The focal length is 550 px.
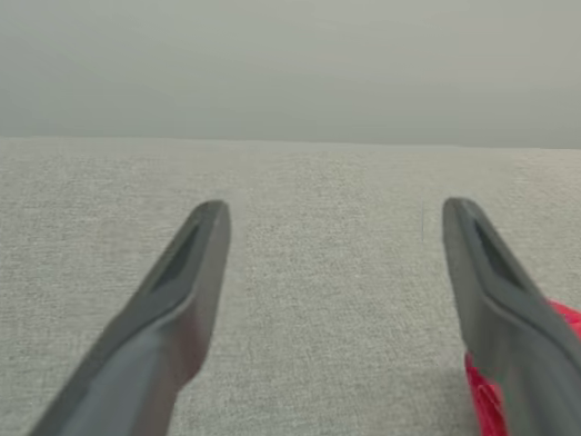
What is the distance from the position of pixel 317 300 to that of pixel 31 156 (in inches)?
9.19

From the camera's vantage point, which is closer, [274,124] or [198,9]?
[198,9]

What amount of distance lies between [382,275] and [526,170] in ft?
0.768

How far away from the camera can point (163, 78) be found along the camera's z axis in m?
0.632

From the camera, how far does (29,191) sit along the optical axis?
34.4 centimetres

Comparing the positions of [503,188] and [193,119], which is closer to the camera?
[503,188]

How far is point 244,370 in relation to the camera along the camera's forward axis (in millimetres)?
250

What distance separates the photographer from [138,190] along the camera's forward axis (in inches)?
14.05

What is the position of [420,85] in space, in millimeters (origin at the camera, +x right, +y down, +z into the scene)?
(166, -170, 676)

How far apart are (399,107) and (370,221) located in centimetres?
37.6

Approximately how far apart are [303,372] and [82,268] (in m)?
0.127

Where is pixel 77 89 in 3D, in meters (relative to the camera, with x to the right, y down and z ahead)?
(-0.246, -0.150, 0.628)

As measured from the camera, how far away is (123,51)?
607 millimetres

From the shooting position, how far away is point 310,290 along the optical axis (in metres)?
0.296

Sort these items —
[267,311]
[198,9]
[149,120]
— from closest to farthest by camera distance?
[267,311] → [198,9] → [149,120]

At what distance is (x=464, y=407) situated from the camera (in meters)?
0.248

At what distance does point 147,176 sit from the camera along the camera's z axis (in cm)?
37.7

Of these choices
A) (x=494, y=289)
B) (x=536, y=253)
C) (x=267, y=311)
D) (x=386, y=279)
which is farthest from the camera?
(x=536, y=253)

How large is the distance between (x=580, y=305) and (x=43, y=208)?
1.056 ft

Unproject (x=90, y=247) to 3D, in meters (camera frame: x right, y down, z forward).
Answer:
(-0.109, 0.016, 0.304)

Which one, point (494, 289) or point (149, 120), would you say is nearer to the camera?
point (494, 289)

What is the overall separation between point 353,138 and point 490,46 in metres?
0.207

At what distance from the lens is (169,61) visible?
621 mm
